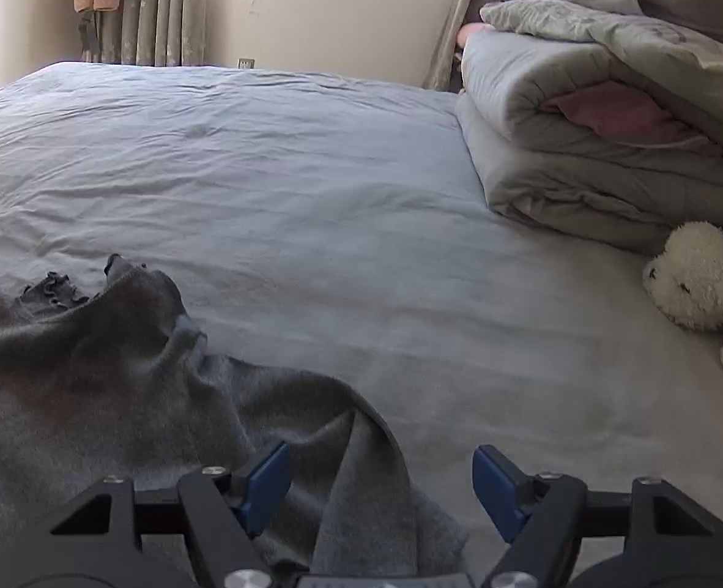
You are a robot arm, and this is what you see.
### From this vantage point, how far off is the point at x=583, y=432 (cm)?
27.5

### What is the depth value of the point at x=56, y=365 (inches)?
9.7

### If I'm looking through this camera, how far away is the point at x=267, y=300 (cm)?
34.6

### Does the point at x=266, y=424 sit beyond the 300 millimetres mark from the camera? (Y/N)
N

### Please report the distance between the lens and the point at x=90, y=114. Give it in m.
0.778

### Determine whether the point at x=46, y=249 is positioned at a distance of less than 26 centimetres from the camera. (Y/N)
N

